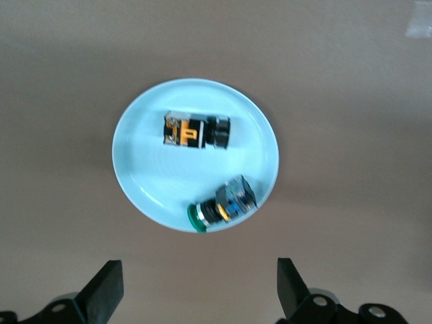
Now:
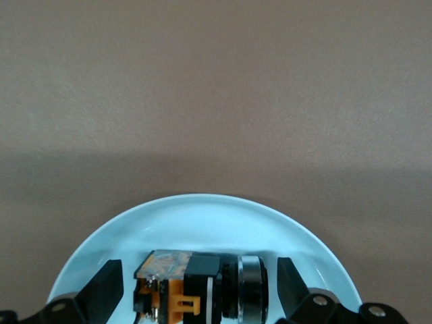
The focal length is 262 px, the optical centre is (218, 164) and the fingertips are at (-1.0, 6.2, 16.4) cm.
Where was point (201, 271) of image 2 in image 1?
[197, 118]
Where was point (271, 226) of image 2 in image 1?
[237, 102]
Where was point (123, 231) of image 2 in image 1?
[153, 98]
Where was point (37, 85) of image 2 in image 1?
out of view
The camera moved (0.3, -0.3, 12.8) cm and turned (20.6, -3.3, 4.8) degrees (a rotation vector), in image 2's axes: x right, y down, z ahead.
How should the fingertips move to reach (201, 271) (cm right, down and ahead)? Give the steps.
Match in image 1: (197, 118)
Lens distortion: small
With the camera's turn undone = (197, 118) rotated by (-20.6, 3.3, -4.8) degrees = (212, 214)
Disparity in y = 214 - 271 = -57 px
Pixels from centre = 214 - 164 = 50 px
Depth = (focal length * move down - pixels from centre * move ahead) / disparity = (262 * (-0.3) - 50 * 12.8) / (-57) = (-78.6 - 640) / (-57) = -718.6 / (-57) = 12.6 cm
Right of the camera = (x - centre x) * depth / focal length = (201 - 218) * 12.6 / 262 = -0.8 cm
Down from the camera = (y - centre y) * depth / focal length = (271 - 164) * 12.6 / 262 = 5.1 cm
From the fingertips = (right, down, depth) - fingertips = (-0.8, 5.1, 12.6) - (-1.0, 6.2, 16.4) = (0.2, -1.1, -3.8) cm
Is that point where the fingertips would close? maybe
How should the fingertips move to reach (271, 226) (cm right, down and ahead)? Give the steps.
Match in image 1: (237, 102)
Lens distortion: small
With the camera's turn undone = (237, 102) rotated by (-20.6, 3.3, -4.8) degrees = (251, 195)
Disparity in y = 195 - 226 = -31 px
Pixels from centre = 195 - 164 = 31 px
Depth = (focal length * move down - pixels from centre * move ahead) / disparity = (262 * (-0.3) - 31 * 12.8) / (-31) = (-78.6 - 396.8) / (-31) = -475.4 / (-31) = 15.3 cm
Right of the camera = (x - centre x) * depth / focal length = (271 - 218) * 15.3 / 262 = 3.1 cm
Down from the camera = (y - centre y) * depth / focal length = (226 - 164) * 15.3 / 262 = 3.6 cm
From the fingertips = (right, down, depth) - fingertips = (3.1, 3.6, 15.3) - (-1.0, 6.2, 16.4) = (4.1, -2.6, -1.1) cm
Is that point where the fingertips would close? no
